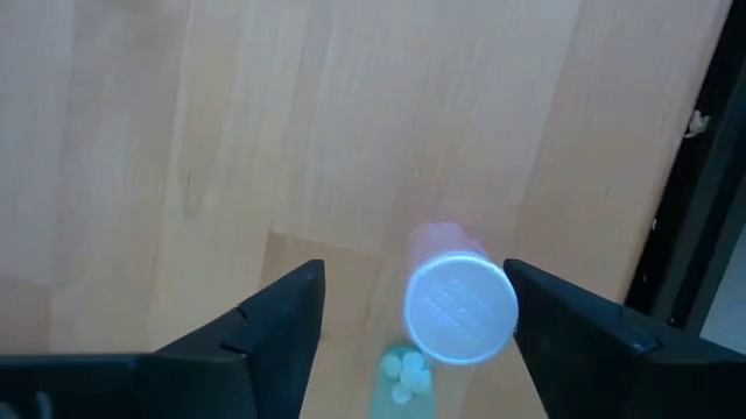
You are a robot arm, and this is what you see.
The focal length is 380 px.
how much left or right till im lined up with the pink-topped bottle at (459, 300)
It comes to 10 millimeters to the right.
